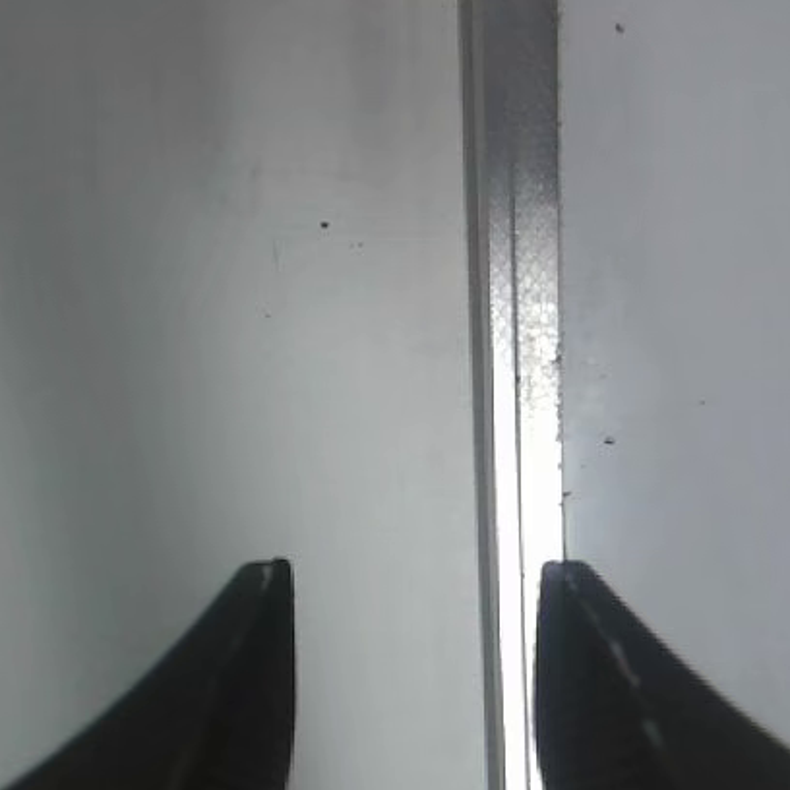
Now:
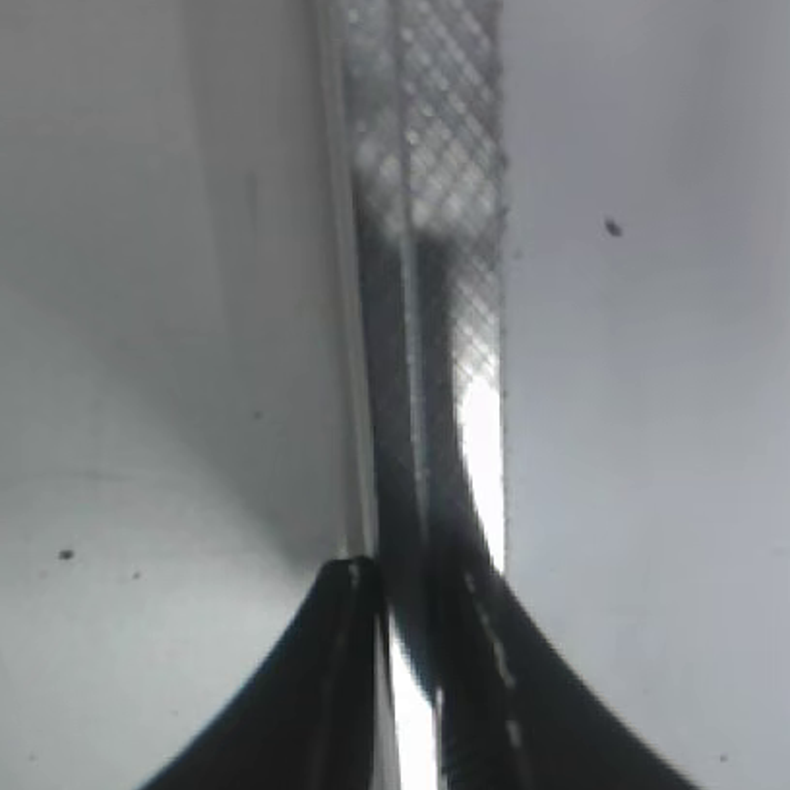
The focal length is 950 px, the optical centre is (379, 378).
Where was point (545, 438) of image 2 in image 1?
[588, 175]
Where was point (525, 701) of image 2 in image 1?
on the gripper
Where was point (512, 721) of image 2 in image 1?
on the gripper
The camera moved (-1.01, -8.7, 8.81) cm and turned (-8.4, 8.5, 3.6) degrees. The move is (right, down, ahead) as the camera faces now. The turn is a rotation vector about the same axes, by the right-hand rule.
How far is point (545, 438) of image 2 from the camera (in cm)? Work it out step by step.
Match in image 1: (588, 175)
Lens distortion: small
Corrected for the turn = (588, 175) rotated by (8.4, -8.5, -3.6) degrees = (432, 21)
Disparity in y = 21 - 438 = -417 px
Pixels from centre = 21 - 378 = -357 px
Depth = (focal length * move down - pixels from centre * move ahead) / disparity = (950 * (-8.7) - (-357) * 8.81) / (-417) = (-8265 - (-3145.17)) / (-417) = -5119.83 / (-417) = 12.3 cm
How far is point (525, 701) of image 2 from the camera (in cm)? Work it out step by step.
Match in image 1: it moves with the camera, so can't triangulate
Estimated depth ~ 8.3 cm
